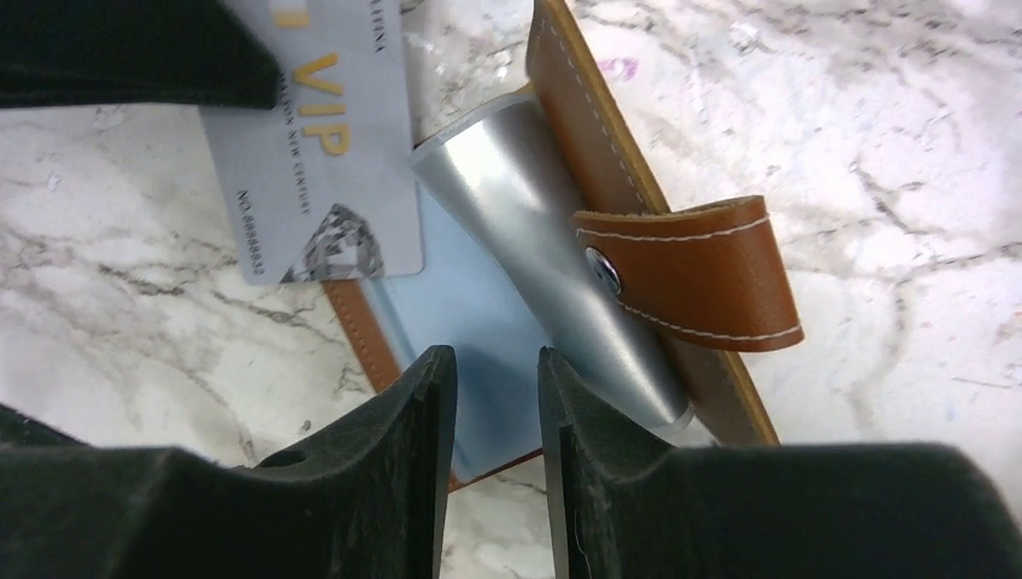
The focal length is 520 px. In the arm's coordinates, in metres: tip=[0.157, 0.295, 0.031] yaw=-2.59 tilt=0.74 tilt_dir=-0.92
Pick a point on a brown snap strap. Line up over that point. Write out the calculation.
Brown snap strap: pixel (688, 272)
Spot straight below the gripper: (501, 348)
Gap right in the picture ~ 0.043 m
Gap up in the picture ~ 0.029 m
Picture right, in the arm's axes = (cos(yaw), sin(yaw)) = (cos(-2.59), sin(-2.59)) = (-0.852, -0.524)
Picture up, in the arm's axes = (-sin(yaw), cos(yaw)) = (0.524, -0.852)
Move = gap right * picture right + gap up * picture up = 0.043 * (-0.852, -0.524) + 0.029 * (0.524, -0.852) = (-0.021, -0.047) m
Target = tip + move = (0.157, 0.295) + (-0.021, -0.047) = (0.136, 0.248) m
Distance to move = sqrt((-0.021)**2 + (-0.047)**2) = 0.051 m
Lined up before moving (within 0.02 m)? 0.051 >= 0.02, so no
